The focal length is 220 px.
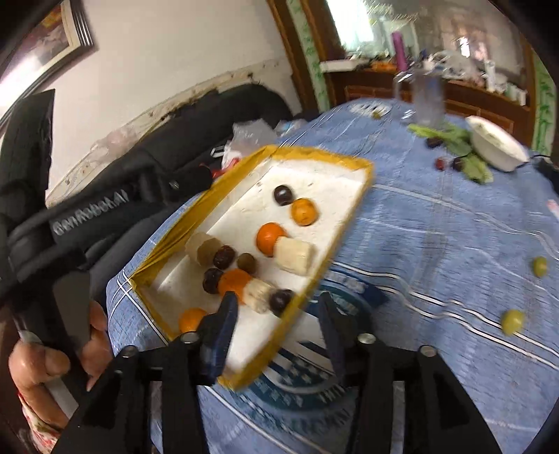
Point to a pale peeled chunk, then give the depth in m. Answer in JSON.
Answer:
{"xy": [259, 295], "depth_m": 0.178}

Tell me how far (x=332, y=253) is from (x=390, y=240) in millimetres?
74

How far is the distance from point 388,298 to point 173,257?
0.253m

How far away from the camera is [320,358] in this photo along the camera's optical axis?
15.1cm

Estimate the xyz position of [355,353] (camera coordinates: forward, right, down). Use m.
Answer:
(0.074, 0.032, 0.045)

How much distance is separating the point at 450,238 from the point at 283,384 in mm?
220

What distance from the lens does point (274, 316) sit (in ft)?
0.615

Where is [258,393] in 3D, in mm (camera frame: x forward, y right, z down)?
(143, -14, 125)

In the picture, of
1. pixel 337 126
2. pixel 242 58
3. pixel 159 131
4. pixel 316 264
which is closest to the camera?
pixel 316 264

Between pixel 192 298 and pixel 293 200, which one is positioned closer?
pixel 192 298

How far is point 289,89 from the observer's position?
1381 mm

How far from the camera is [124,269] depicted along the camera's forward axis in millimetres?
286

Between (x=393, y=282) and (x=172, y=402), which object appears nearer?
(x=172, y=402)

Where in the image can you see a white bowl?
(496, 147)

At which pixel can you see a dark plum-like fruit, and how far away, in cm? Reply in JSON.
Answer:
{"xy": [211, 280], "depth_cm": 21.2}

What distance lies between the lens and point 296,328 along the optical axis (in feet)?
0.575

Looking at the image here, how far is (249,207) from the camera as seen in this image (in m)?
0.307

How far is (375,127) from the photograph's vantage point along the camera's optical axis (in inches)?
15.56

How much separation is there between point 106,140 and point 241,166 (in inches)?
33.81

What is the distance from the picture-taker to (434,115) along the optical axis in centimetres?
30.4
